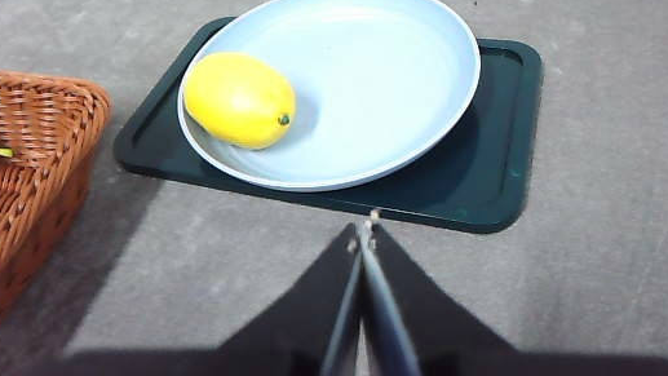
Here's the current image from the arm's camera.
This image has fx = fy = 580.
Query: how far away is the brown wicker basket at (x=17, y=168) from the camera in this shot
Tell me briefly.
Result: Estimated at 15.2 in.
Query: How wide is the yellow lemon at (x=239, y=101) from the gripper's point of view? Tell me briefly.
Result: That'd be about 2.8 in.
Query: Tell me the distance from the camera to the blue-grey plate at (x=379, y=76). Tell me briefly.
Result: 15.9 in from the camera.
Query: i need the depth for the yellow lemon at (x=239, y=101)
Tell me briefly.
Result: The camera is 13.3 in from the yellow lemon at (x=239, y=101).
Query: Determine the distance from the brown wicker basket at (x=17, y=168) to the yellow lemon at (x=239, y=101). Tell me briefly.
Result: Looks like 6.6 in.
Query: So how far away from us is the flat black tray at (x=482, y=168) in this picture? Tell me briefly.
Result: Around 13.6 in.
